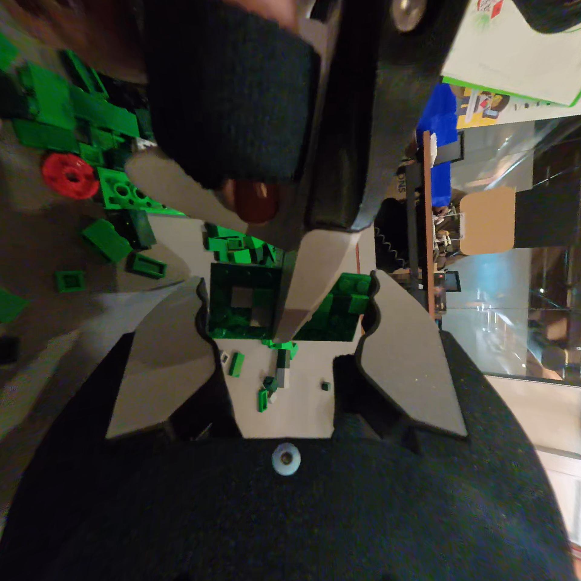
Question: Point (576,435) further away than point (262,221)?
Options: No | Yes
Answer: Yes

Question: From the camera, how far is point (377,169)?
Options: 30.9 cm | 9.1 cm | 4.9 cm | 16.8 cm
Answer: 4.9 cm

Question: Measure how far point (459,150) and point (262,221) are from each other.
Options: 283.7 cm | 199.4 cm | 403.7 cm
Answer: 283.7 cm

